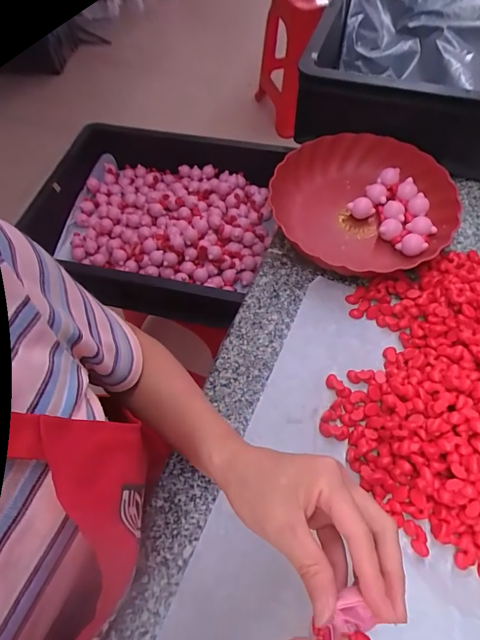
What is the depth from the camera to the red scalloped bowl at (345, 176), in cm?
55.1
